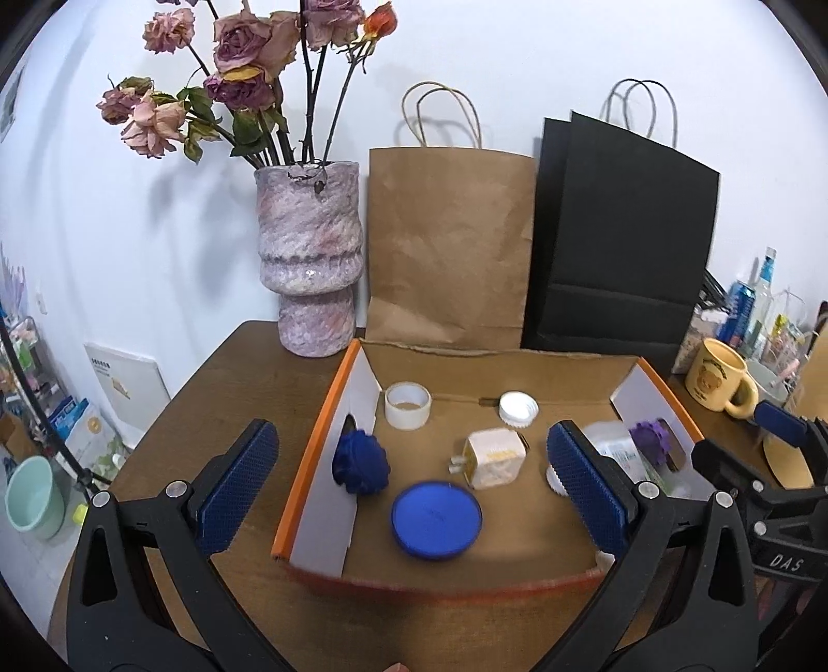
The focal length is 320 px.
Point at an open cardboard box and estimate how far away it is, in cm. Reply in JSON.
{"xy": [316, 450], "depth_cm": 18.7}
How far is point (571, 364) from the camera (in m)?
0.31
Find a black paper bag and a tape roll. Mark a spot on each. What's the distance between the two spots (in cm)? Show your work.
Black paper bag: pixel (621, 248), depth ≈ 30.1 cm
Tape roll: pixel (408, 405), depth ≈ 31.0 cm
Difference in the image plane ≈ 29.6 cm
Depth difference = 31.0 − 30.1 = 0.9 cm
Distance = √(difference in the image plane² + depth difference²) = √(29.6² + 0.9²) = 29.6 cm
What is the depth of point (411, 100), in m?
0.33
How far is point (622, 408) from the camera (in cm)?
30.0
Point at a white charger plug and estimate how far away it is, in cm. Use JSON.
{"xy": [494, 460], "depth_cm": 22.2}
